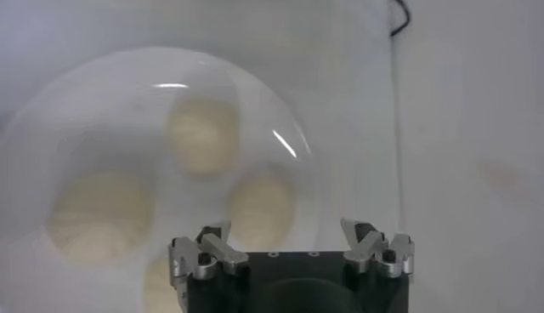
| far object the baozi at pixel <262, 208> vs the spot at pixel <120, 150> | the baozi at pixel <262, 208> |
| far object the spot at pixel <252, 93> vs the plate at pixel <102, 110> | the spot at pixel <252, 93> |
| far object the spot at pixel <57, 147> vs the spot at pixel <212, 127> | the spot at pixel <212, 127> |
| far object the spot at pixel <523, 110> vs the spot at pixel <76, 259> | the spot at pixel <523, 110> |
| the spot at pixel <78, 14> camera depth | 27 centimetres |
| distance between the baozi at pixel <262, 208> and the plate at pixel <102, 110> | 20 centimetres |
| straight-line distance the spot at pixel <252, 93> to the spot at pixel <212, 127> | 7 centimetres |
